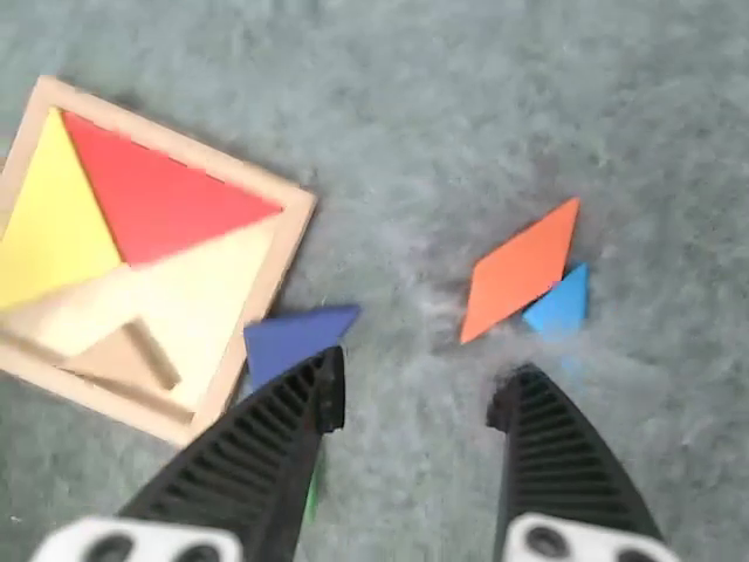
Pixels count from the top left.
[INFO] object length the light blue triangle seen at (559, 302): 0.03 meters
[INFO] the light blue triangle seen at (559, 302)–the orange parallelogram seen at (522, 269) distance: 0.02 meters
[INFO] range to the orange parallelogram seen at (522, 269): 0.22 meters
